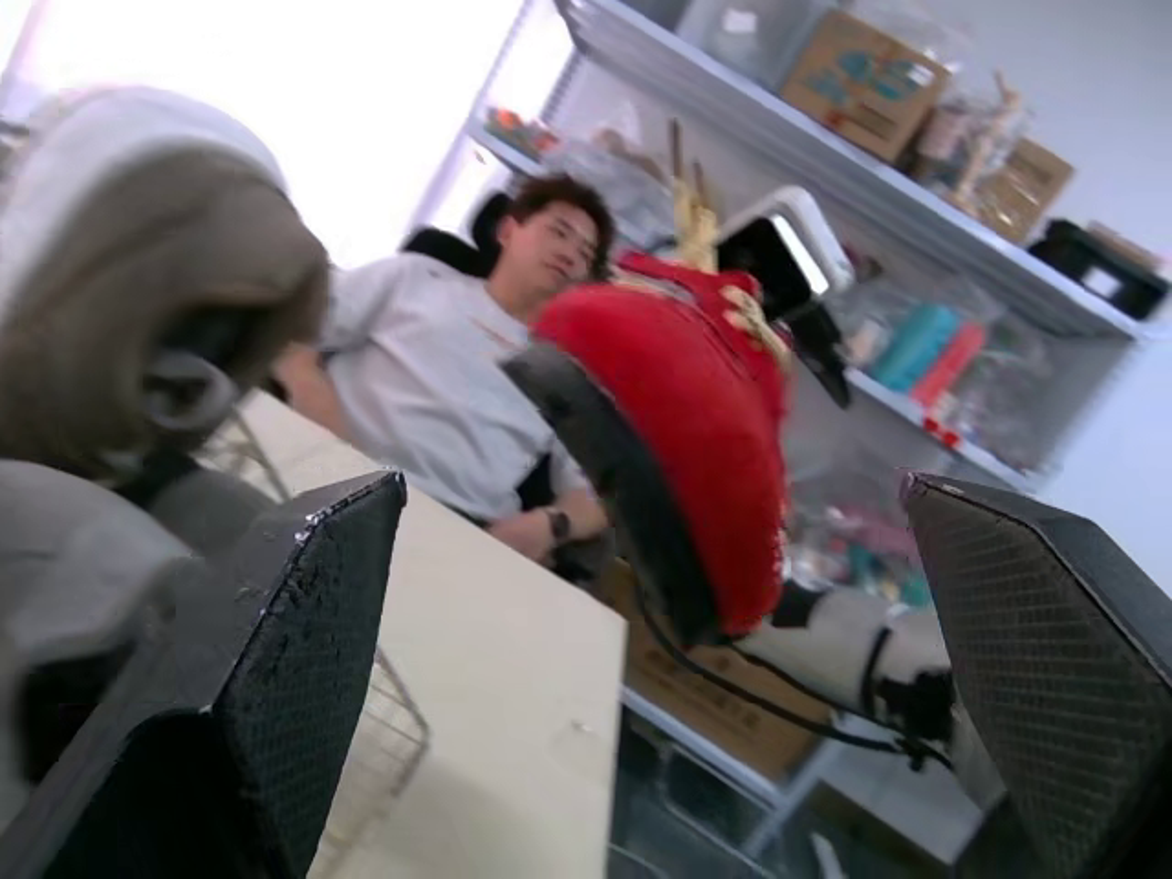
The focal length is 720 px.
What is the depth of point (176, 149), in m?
0.230
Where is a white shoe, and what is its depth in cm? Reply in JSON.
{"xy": [160, 260], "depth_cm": 21.2}
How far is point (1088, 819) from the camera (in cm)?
6.7
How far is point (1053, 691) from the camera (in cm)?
7.1
